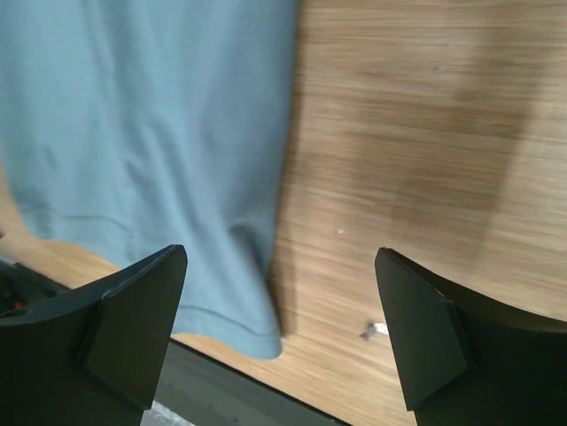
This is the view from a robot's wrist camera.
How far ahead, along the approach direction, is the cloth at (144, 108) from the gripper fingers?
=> Looks like 90 millimeters.
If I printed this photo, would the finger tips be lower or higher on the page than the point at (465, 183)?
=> In the photo, the finger tips appear lower than the point at (465, 183).
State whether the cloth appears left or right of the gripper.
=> From what I can see, left.
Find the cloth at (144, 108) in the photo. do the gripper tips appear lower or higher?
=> In the photo, the gripper tips appear lower than the cloth at (144, 108).
